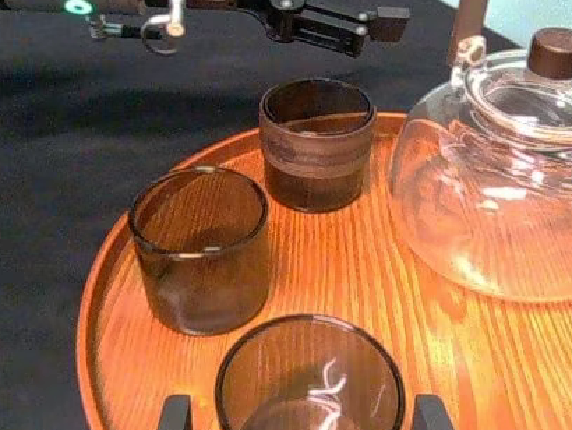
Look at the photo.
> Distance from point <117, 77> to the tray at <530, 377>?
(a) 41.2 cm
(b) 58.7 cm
a
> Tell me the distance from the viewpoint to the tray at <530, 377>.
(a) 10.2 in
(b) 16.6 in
a
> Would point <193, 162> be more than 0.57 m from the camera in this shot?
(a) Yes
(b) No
b
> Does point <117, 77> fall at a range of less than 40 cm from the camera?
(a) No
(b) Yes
a
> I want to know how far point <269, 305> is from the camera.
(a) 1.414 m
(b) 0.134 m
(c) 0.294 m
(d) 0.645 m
c
